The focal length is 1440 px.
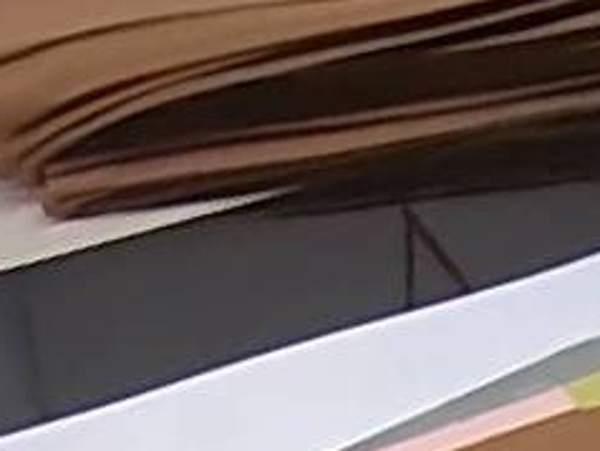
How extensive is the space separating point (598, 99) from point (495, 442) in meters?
0.188

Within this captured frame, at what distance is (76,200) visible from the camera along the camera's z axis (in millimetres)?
563

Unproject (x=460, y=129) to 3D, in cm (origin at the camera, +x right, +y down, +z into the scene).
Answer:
(6.4, -3.9, 57.8)

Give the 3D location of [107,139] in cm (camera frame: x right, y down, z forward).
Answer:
(-7.3, -3.3, 55.9)

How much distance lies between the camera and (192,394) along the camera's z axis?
47.6 centimetres

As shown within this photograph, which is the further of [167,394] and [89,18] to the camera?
[89,18]

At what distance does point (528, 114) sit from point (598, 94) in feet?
0.101

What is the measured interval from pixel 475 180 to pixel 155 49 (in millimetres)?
141

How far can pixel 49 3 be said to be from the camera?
1.881 ft

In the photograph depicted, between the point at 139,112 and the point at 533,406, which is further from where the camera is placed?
the point at 139,112

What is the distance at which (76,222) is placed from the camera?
1.847ft

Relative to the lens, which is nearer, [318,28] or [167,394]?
[167,394]

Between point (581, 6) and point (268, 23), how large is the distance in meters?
0.125

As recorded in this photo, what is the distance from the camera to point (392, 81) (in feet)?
1.863

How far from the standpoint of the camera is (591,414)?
1.492 ft

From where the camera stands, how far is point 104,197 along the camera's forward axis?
56.4 cm

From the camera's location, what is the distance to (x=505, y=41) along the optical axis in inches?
22.50

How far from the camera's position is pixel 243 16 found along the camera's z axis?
552 millimetres

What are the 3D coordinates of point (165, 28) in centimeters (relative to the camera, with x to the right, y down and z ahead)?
(-5.1, -7.5, 55.8)

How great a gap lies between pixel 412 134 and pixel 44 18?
15.0 cm

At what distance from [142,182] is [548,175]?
0.548ft
